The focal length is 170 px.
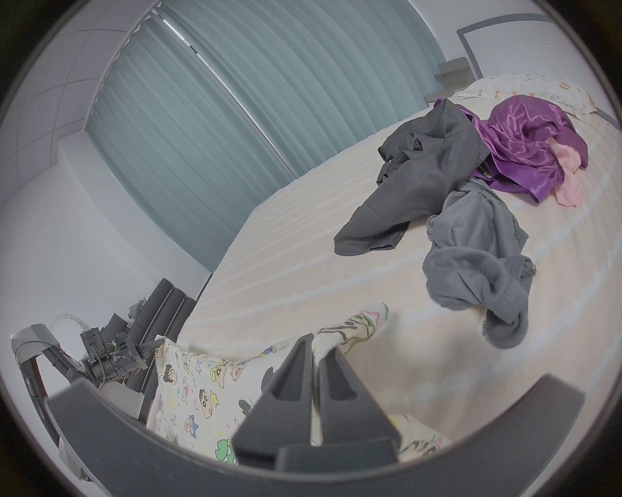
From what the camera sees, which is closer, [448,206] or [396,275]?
[448,206]

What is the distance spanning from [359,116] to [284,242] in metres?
1.187

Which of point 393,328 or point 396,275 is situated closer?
point 393,328

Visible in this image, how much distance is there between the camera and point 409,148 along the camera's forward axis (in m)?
0.235

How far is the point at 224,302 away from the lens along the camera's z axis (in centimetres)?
42.9

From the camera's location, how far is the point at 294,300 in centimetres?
27.6

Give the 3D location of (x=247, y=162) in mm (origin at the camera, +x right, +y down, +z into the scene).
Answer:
(-528, -722, 1258)

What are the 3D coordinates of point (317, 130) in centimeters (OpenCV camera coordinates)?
(5.1, -88.2, 109.5)

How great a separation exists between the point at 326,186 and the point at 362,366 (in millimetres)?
577

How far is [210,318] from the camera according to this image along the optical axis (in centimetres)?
41.1

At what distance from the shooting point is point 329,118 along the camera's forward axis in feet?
3.410

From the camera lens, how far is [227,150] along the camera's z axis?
3.914ft

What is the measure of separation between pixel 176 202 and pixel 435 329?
2147mm

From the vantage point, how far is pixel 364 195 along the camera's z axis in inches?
15.30

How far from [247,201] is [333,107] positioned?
1086 millimetres

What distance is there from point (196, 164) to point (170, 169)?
33.6cm

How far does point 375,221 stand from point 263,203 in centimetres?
108.2

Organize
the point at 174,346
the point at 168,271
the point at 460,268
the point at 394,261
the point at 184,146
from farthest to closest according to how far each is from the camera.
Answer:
the point at 168,271, the point at 184,146, the point at 174,346, the point at 394,261, the point at 460,268

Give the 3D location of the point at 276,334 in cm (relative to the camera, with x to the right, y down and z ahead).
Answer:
(-5.4, 13.3, 24.2)

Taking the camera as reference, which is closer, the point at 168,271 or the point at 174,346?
the point at 174,346

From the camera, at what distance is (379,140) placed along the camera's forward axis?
0.690m

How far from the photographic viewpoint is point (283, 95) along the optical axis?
936mm

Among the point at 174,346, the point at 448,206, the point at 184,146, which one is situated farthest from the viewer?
the point at 184,146
